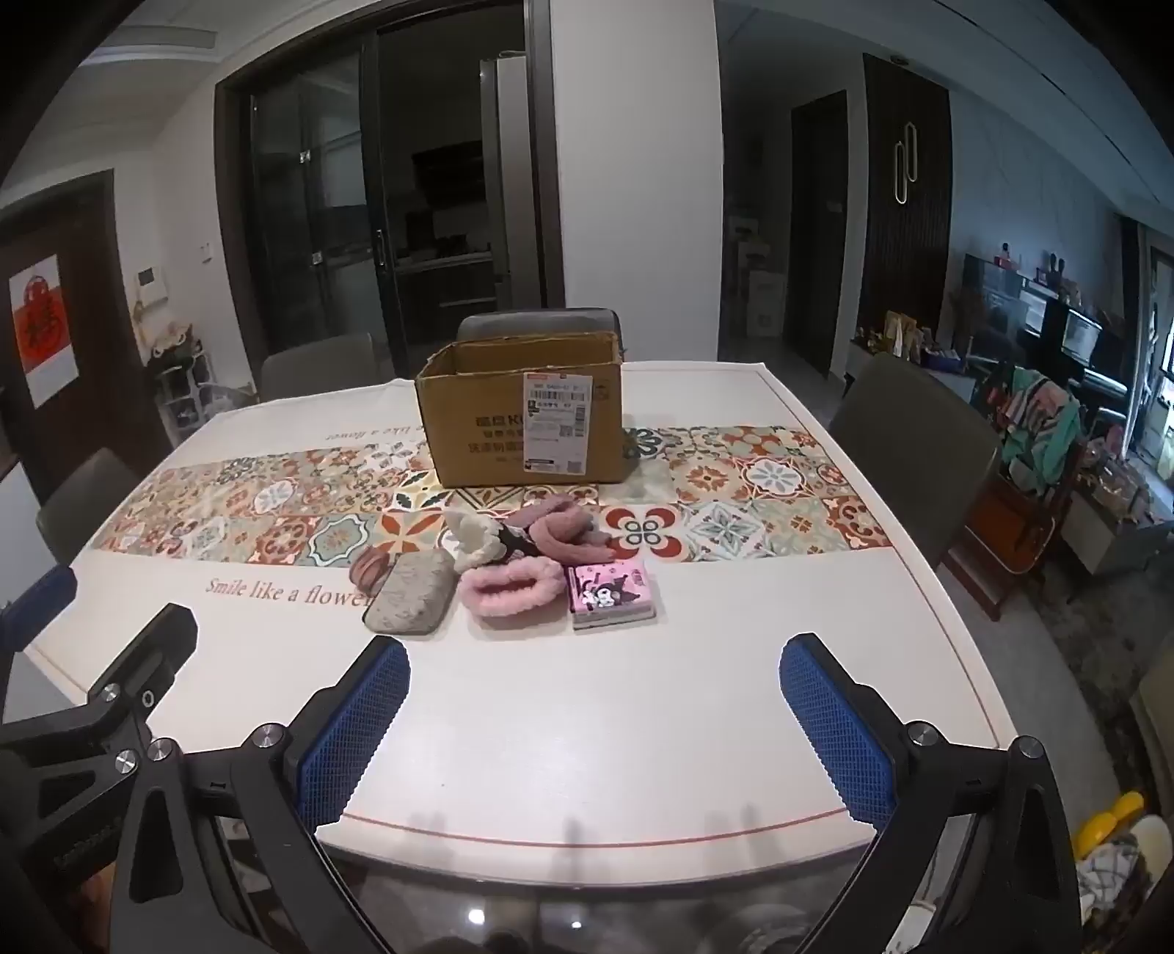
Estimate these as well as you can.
Input: Is the pink cartoon tissue pack on the right-hand or left-hand side of the grey pouch in this picture?
Output: right
Input: Considering only width, is the pink cartoon tissue pack narrow enough to pass between fingers opened to 5.2cm? (yes/no)
Output: no
Input: where is the small brown-pink scrunchie seen at x=370, y=569 relative to the open cardboard box seen at x=525, y=418 in camera left/right, up/down, forward/back terms?
Output: left by 15.1cm, down by 16.1cm and back by 7.7cm
Input: Relative to the photo, should the grey pouch be pushed down or up so it arrives at the open cardboard box seen at x=525, y=418?
Output: up
Input: On the screen, to get to the pink cartoon tissue pack, which vertical direction does the open cardboard box seen at x=525, y=418 need to take?
Output: down
